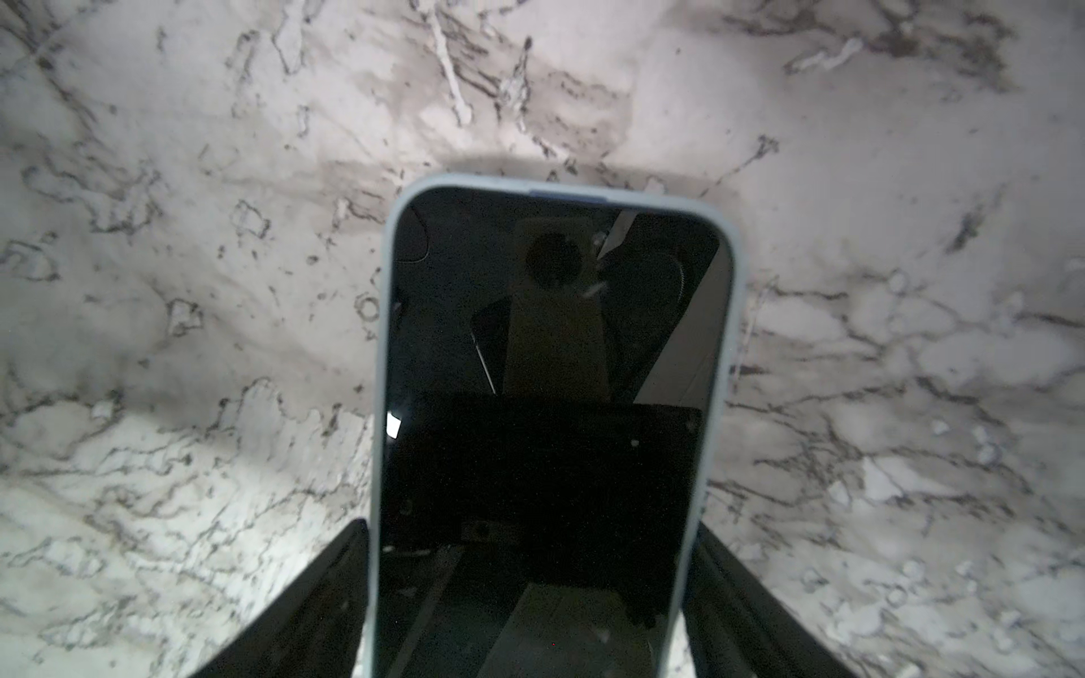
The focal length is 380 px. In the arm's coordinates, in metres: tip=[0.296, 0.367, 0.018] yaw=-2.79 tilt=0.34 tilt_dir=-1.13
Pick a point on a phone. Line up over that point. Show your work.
Phone: at (476, 568)
Where the gripper would land: (523, 542)
Offset right in the image ≈ -0.009 m
Offset up in the image ≈ 0.000 m
Image right, in the arm's axes = (cos(yaw), sin(yaw)) = (cos(-2.79), sin(-2.79)) = (-0.939, -0.344)
Image up, in the arm's axes = (-sin(yaw), cos(yaw)) = (0.344, -0.939)
Move = offset right * image right + offset up * image up = -0.009 * (-0.939, -0.344) + 0.000 * (0.344, -0.939) = (0.008, 0.003) m
Target = tip + move = (0.296, 0.367) + (0.008, 0.003) = (0.304, 0.370) m
Distance to move = sqrt(0.008^2 + 0.003^2) = 0.009 m
Lined up to begin with (within 0.02 m)? 0.009 < 0.02, so yes
